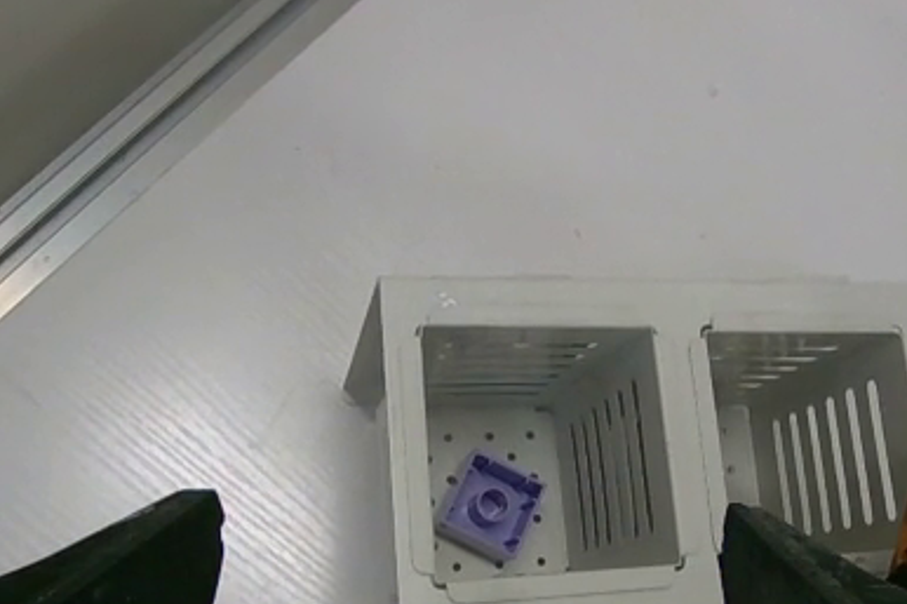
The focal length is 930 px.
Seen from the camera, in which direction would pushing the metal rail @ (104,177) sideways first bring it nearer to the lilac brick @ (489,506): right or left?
Right.

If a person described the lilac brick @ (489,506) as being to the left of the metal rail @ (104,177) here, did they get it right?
No.

